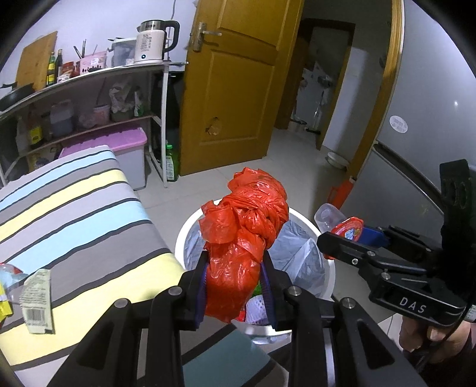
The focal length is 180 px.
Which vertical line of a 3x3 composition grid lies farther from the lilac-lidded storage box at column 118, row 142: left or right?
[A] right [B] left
A
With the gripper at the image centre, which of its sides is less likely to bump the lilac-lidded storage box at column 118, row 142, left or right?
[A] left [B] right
B
